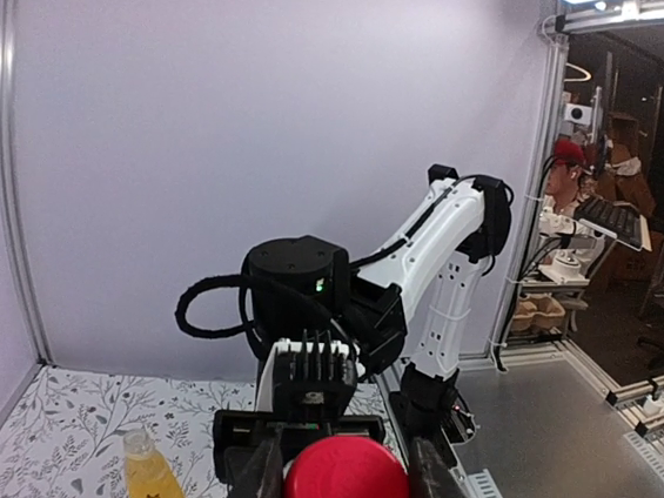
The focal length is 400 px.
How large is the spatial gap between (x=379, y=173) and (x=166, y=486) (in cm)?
57.6

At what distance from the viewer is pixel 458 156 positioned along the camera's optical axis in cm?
70.0

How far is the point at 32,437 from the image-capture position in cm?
49.4

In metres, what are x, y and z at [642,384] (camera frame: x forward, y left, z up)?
(0.714, -0.733, -0.320)

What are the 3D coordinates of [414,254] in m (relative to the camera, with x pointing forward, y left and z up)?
(0.377, -0.078, -0.005)

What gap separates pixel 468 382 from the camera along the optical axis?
2.544ft

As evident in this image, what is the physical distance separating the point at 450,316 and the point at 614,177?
4244 millimetres

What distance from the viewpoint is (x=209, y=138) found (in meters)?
0.64

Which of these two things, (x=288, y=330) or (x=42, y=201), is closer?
(x=288, y=330)

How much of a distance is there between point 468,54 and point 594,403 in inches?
29.97

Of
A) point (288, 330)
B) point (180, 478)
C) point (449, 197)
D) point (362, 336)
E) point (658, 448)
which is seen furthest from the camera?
point (658, 448)

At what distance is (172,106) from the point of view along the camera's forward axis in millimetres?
610

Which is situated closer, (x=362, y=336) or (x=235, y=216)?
(x=362, y=336)

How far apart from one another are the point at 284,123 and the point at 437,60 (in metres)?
0.29

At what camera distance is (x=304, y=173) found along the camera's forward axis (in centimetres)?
67.8

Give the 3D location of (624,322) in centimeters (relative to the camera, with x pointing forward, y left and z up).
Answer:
(272.9, -247.1, -61.4)

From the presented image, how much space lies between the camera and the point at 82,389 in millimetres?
637

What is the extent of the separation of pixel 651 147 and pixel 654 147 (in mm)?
32

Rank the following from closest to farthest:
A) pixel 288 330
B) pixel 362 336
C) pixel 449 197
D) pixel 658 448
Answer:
pixel 288 330, pixel 362 336, pixel 449 197, pixel 658 448

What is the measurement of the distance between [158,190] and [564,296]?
1377 millimetres

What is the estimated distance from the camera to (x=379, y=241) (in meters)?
0.74

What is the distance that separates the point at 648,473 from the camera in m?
0.49

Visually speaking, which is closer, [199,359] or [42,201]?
[42,201]
